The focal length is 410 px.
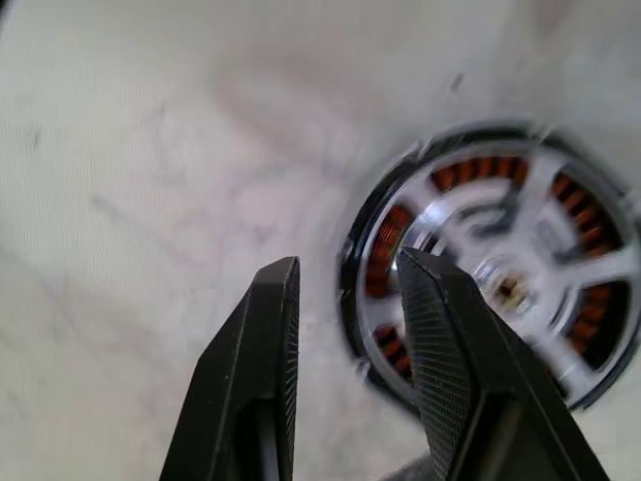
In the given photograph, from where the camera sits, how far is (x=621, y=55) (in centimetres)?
13.3

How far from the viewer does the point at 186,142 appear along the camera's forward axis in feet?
0.459

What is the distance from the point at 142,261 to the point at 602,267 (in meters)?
0.148

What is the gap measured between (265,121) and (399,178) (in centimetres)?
5.0

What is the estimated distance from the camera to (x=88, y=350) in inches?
5.81

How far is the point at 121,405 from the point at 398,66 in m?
0.158

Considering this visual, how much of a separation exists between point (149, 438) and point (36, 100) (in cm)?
12.7

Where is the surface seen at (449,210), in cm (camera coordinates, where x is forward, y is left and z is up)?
(12.7, -4.0, 0.9)

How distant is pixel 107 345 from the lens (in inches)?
5.81

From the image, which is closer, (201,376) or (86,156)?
(201,376)

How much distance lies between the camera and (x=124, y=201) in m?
0.141

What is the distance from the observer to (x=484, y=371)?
0.061 meters

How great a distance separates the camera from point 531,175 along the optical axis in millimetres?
125

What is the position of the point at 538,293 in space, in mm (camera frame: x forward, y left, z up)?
(122, -65, -16)

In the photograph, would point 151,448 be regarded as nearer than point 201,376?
No

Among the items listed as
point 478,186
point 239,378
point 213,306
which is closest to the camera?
point 239,378

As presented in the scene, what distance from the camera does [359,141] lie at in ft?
0.461

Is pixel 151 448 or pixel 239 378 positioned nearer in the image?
pixel 239 378

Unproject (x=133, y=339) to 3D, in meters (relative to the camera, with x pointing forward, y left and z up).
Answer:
(0.148, 0.068, -0.036)

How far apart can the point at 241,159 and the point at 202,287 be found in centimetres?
4.8

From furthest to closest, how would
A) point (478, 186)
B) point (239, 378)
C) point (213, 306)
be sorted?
1. point (213, 306)
2. point (478, 186)
3. point (239, 378)

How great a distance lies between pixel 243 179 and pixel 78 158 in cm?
5.7

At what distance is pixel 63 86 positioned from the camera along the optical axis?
13.4 centimetres
